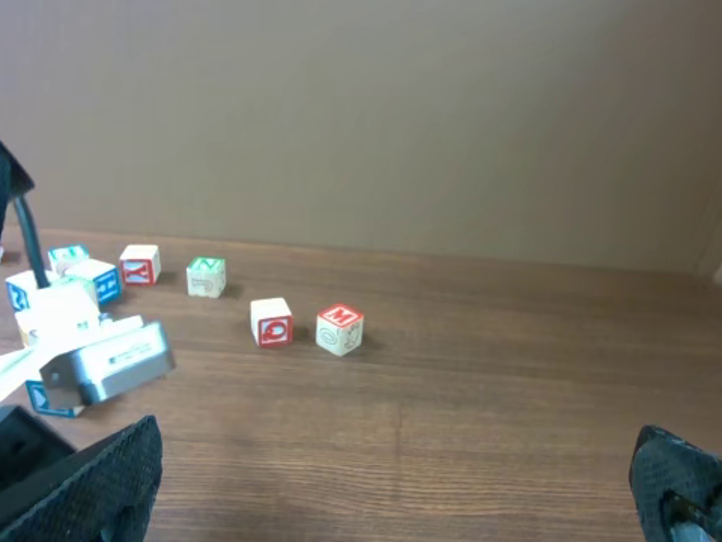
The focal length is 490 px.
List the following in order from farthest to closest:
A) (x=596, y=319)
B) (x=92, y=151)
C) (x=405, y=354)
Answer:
(x=92, y=151) > (x=596, y=319) > (x=405, y=354)

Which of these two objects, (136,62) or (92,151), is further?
(92,151)

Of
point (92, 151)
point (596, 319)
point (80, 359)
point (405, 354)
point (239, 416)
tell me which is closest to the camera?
point (80, 359)

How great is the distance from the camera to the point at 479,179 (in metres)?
0.600

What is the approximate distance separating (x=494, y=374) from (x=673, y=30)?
1.458 feet

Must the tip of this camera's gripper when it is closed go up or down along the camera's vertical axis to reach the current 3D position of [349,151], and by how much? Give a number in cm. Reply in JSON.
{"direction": "up", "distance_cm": 17.7}

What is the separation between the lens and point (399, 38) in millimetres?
528

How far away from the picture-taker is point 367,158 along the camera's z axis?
0.587m

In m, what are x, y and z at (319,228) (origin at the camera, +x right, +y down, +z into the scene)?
(-0.051, -0.054, 0.627)

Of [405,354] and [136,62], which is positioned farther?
[136,62]

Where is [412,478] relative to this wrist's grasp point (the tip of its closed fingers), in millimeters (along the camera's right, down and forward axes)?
(27, 101, 222)

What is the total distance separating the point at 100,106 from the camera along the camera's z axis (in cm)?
55.8

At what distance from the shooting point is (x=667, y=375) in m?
0.438

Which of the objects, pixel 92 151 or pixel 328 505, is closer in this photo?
pixel 328 505

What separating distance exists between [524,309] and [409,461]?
0.264m

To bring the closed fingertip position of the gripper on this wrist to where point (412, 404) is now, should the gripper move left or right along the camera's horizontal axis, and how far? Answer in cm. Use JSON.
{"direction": "right", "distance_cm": 3.4}

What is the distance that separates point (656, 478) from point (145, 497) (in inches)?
3.66

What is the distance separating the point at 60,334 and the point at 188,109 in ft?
1.363

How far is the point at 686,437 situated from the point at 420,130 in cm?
40.8

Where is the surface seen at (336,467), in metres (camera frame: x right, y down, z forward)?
(-0.016, 0.128, 0.321)

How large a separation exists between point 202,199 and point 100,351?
1.410 ft

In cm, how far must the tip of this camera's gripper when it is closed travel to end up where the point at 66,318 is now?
18.4

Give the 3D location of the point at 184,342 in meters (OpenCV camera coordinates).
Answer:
(-0.150, 0.061, 0.429)

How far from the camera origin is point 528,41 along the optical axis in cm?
52.9

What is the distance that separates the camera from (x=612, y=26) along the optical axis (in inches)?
20.49

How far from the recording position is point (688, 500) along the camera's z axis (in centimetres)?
7.4

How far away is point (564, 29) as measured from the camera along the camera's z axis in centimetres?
52.2
